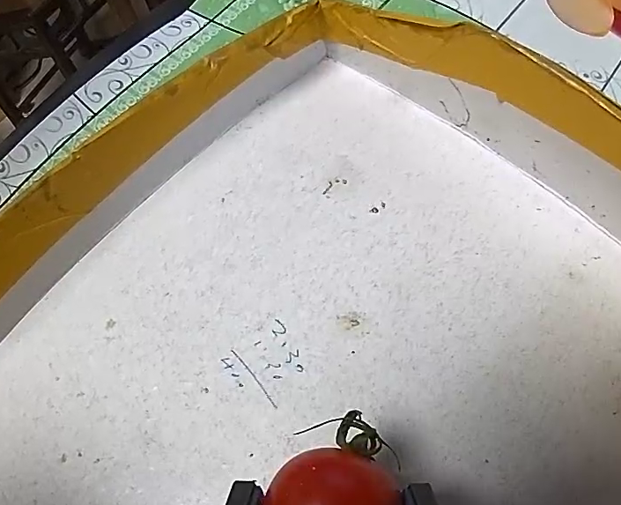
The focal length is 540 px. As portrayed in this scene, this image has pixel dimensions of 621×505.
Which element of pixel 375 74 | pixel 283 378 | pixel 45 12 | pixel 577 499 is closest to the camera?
pixel 577 499

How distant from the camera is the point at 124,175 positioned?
17.6 centimetres

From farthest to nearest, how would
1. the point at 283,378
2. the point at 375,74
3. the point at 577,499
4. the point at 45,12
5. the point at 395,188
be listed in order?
1. the point at 45,12
2. the point at 375,74
3. the point at 395,188
4. the point at 283,378
5. the point at 577,499

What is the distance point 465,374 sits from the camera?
139 mm

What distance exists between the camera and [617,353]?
13.4 centimetres

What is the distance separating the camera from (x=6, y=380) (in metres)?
0.161

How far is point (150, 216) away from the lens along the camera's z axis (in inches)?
7.23

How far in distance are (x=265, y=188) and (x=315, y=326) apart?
0.177ft

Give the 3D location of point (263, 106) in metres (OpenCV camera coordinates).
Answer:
(-0.018, -0.056, 0.202)

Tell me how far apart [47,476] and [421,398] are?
11.4 centimetres

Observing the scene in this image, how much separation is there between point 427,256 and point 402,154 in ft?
0.133

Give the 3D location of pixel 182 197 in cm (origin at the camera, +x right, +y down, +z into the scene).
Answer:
(-4.4, -2.0, 18.5)

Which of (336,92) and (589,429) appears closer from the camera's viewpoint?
(589,429)

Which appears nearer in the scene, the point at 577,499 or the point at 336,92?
the point at 577,499

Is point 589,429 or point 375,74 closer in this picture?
point 589,429

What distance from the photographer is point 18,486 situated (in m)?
0.141

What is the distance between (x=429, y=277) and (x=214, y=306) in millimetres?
64

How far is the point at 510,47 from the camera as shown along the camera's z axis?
0.464ft

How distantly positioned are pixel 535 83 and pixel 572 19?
94 millimetres

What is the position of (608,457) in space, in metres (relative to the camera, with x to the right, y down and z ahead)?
(0.079, 0.051, 0.120)

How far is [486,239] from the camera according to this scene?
0.159m

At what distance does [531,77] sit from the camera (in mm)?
142
